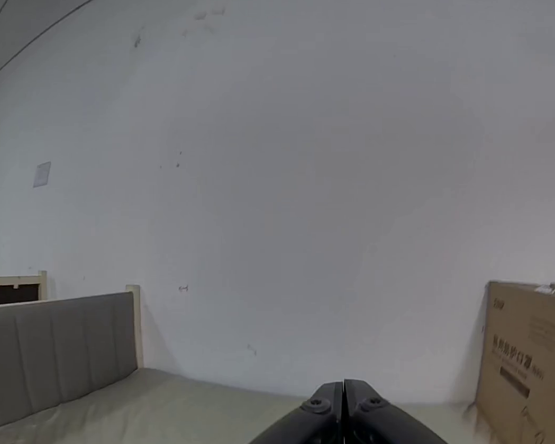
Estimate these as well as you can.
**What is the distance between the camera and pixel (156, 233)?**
132.7 centimeters

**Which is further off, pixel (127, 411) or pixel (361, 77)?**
pixel (361, 77)

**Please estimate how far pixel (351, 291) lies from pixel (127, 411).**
91.3 centimeters

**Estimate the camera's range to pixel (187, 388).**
107.5 centimeters

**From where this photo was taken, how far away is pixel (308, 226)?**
111.6 centimeters

